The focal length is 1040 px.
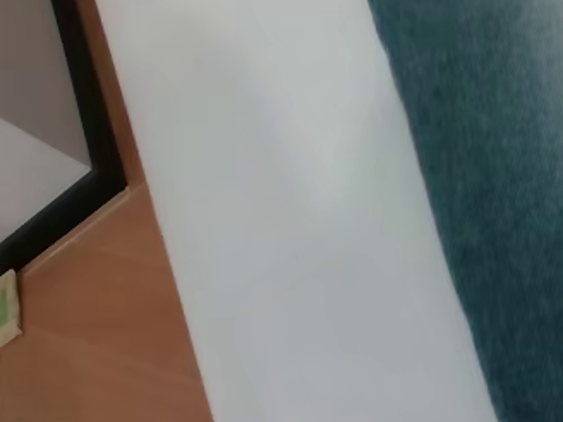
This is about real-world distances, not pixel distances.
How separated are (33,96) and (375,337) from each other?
4.357ft

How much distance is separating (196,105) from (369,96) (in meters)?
0.069

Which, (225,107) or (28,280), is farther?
(28,280)

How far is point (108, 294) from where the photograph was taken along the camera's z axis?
1.513 metres

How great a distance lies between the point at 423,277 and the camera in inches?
10.55

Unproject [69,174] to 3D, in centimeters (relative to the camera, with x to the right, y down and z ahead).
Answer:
(-30.7, -5.4, 154.5)

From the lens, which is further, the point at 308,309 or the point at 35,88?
the point at 35,88

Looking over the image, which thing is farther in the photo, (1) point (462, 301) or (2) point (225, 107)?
(2) point (225, 107)

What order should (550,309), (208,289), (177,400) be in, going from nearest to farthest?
(550,309) < (208,289) < (177,400)

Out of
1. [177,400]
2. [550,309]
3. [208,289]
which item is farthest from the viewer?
[177,400]

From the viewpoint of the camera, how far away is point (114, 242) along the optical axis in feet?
5.083

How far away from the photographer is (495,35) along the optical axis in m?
0.280

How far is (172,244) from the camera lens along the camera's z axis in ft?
1.083

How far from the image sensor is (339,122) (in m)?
0.305

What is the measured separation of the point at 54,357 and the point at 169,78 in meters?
1.234

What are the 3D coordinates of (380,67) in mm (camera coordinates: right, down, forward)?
(29, -42, 304)

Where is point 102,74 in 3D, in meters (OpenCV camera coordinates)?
(-0.288, -0.221, 1.709)

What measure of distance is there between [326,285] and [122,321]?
1.219 meters

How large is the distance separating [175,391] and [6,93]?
0.475 m

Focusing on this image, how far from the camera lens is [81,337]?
1.513 meters

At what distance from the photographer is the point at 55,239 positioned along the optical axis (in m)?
1.629

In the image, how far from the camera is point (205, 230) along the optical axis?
12.72 inches

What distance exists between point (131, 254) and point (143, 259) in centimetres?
2.8
